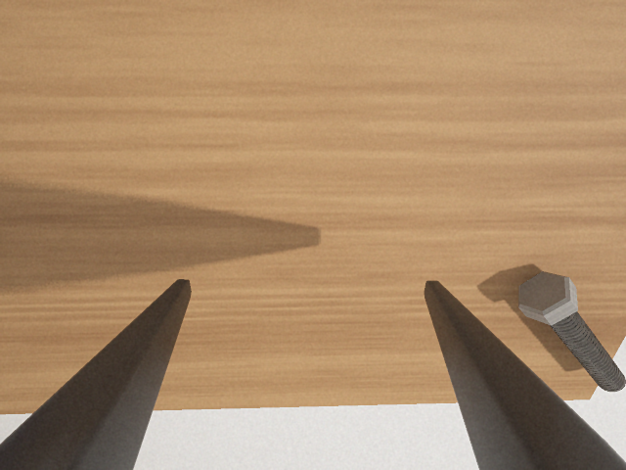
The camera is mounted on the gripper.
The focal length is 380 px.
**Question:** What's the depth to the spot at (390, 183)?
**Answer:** 11.4 cm

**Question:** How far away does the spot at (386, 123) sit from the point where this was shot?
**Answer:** 10.5 cm

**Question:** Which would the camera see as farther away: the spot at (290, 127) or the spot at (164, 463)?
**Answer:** The spot at (164, 463)

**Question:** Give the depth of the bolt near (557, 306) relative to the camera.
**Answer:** 12.0 cm

